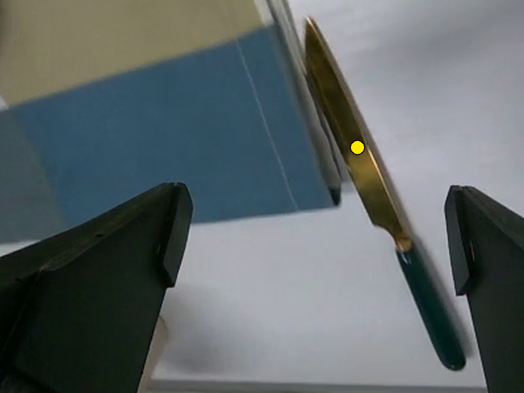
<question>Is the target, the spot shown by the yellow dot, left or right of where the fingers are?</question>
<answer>Right, no doubt.</answer>
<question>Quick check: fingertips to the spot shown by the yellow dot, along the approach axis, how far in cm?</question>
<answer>It's 6.5 cm.</answer>
